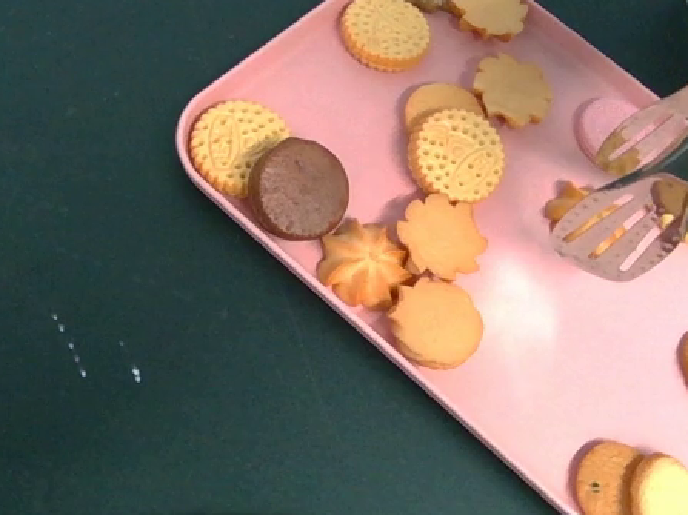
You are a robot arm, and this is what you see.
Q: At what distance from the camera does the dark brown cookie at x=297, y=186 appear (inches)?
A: It's roughly 11 in from the lens.
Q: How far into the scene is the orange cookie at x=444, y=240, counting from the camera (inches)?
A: 12 in from the camera.
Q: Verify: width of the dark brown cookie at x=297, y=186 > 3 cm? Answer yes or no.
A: yes
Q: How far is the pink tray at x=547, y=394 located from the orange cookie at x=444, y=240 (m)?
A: ~0.08 m
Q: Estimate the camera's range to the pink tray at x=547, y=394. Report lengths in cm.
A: Roughly 29 cm from the viewpoint.
